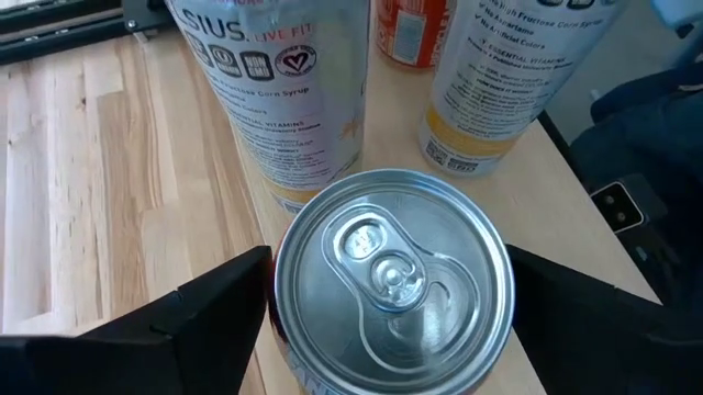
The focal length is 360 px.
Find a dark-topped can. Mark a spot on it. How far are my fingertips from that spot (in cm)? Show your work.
Where the fingertips would meet: at (386, 262), depth ≈ 11.0 cm
Dark-topped can: at (393, 285), depth ≈ 8.7 cm
Forward = object depth - fingertip depth = 8.7 - 11.0 = -2.3 cm
Right of the fingertips ≈ 0.0 cm
Down from the fingertips ≈ 0.2 cm
Distance = √(forward² + right² + down²) = √((-2.3)² + 0.0² + 0.2²) = 2.3 cm
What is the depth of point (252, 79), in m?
0.097
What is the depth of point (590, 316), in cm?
6.9
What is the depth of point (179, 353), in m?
0.060
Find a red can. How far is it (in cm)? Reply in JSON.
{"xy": [411, 20], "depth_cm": 21.8}
